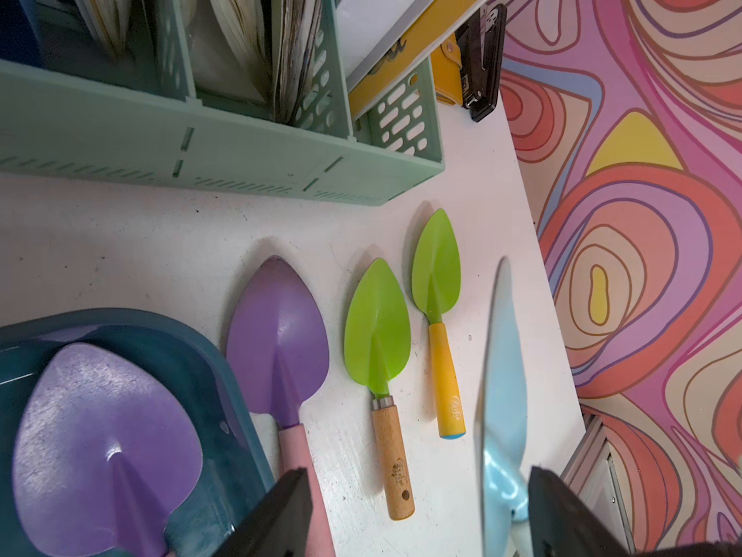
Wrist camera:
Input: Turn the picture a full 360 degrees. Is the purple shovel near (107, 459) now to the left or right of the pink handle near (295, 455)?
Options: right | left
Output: left
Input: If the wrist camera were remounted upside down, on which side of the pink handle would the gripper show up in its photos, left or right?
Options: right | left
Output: left
